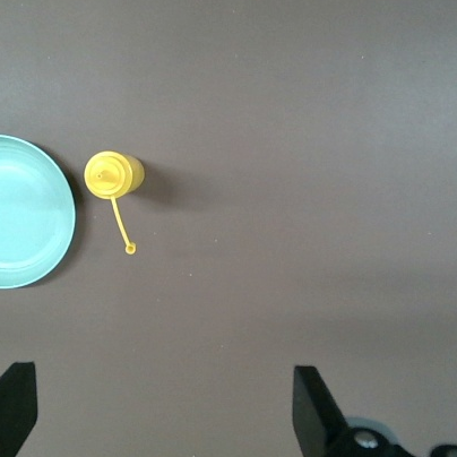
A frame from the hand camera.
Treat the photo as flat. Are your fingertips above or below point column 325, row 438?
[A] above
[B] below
A
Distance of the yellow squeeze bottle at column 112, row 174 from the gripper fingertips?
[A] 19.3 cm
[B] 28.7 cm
B
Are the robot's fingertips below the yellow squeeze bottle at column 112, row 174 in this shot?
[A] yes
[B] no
A
